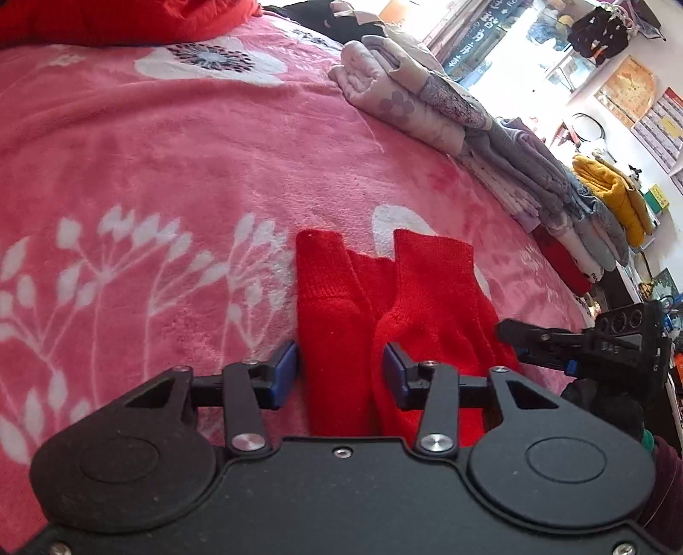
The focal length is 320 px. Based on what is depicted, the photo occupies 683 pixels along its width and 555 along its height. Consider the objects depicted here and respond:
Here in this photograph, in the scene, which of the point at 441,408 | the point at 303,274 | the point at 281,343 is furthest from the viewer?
the point at 303,274

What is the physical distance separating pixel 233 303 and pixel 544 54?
2.158 m

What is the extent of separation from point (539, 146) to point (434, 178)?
11.01 inches

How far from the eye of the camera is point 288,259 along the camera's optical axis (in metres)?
0.186

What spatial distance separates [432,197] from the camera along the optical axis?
0.348 m

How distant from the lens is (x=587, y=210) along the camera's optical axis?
1.473ft

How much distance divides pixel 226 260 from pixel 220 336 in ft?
0.140

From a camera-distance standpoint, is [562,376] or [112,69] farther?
[562,376]

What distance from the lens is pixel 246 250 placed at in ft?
0.560

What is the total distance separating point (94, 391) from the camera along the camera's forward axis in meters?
0.090

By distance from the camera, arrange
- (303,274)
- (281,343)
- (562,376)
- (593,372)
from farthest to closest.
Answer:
(562,376) → (593,372) → (303,274) → (281,343)

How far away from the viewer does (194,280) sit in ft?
0.472

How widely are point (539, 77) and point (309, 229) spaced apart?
1.925m

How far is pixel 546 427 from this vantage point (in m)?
0.059

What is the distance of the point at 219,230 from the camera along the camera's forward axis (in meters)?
0.167

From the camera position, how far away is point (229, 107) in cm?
23.7

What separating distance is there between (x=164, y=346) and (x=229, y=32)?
0.513 m

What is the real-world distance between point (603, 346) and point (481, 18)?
236.8 cm

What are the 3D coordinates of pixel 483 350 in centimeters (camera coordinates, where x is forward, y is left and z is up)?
(20.1, -9.7, -5.2)

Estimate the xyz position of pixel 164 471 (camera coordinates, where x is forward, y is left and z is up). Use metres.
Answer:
(0.047, 0.035, -0.039)

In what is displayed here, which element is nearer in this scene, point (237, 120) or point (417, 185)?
point (237, 120)

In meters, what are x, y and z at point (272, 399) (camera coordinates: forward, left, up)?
(0.095, 0.023, -0.040)

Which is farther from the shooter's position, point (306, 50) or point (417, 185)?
point (306, 50)
